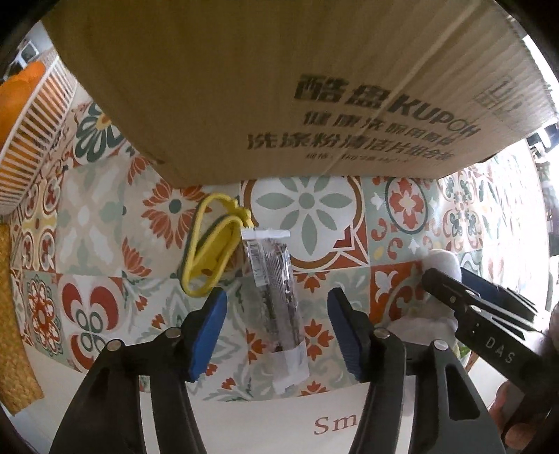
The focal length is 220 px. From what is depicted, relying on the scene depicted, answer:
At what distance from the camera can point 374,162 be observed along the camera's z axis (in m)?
0.119

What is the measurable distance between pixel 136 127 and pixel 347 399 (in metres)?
0.222

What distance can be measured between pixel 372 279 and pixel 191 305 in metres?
0.130

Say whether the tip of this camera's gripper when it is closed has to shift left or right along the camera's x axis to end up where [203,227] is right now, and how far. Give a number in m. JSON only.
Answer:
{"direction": "left", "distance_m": 0.048}

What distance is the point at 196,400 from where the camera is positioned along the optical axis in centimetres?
12.3

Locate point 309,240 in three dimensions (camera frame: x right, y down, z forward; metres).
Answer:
(0.022, 0.002, 0.144)

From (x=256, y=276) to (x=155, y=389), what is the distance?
81 millimetres

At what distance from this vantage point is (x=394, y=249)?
15.1 centimetres

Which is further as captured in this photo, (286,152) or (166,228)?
(166,228)

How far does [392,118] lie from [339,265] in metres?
0.102

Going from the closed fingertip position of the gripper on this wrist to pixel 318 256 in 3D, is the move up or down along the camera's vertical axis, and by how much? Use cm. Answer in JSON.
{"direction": "up", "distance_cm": 2.2}

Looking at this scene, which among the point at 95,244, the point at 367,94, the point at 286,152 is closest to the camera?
the point at 367,94

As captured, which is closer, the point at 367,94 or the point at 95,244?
the point at 367,94

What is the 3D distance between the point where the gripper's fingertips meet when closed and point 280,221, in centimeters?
4.7

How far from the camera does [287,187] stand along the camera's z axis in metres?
0.146

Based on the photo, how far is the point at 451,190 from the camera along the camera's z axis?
6.62 inches

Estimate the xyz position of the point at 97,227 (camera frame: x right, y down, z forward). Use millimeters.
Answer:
(-143, -8, 126)

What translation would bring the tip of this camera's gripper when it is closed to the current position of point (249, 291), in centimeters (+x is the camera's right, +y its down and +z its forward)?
(-1.8, 0.0, 0.6)

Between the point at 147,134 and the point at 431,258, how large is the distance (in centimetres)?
19.8

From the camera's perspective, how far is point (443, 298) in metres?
0.116

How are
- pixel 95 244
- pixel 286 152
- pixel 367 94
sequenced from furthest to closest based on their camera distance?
pixel 95 244 > pixel 286 152 > pixel 367 94

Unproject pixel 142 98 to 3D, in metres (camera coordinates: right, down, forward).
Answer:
(-0.041, -0.042, 0.045)

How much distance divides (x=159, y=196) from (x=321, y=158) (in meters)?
0.112

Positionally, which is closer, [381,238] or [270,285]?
[270,285]

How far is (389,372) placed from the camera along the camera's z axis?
0.052m

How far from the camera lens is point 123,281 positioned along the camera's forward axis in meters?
0.126

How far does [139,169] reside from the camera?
13.5 centimetres
